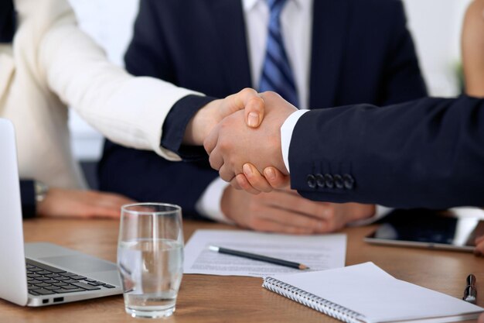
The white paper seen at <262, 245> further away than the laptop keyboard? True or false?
true

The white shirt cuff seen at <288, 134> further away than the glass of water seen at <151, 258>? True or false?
true

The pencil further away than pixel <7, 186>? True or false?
true

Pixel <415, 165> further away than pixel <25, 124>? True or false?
false

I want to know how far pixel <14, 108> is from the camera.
1.89 m

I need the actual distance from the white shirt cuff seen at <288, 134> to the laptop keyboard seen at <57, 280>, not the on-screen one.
0.34 m

